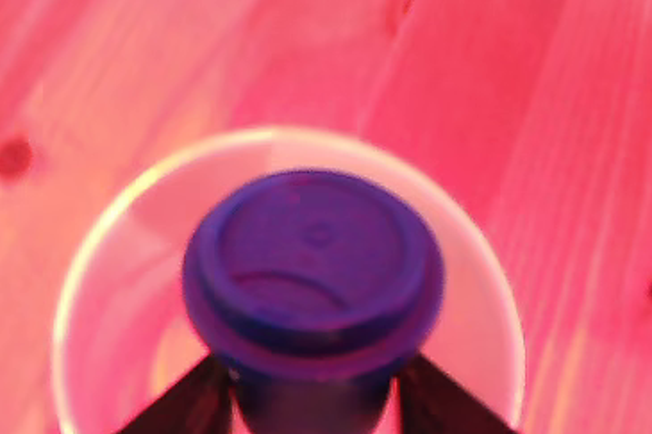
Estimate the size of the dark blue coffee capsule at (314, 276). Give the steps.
Real size: about 3.5 cm
Endpoints: (239, 408), (369, 182)
Size in pixels = sqrt((369 - 239)^2 + (408 - 182)^2) = 261 px
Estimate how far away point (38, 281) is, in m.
0.217
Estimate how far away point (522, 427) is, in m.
0.213
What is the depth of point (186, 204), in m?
0.155
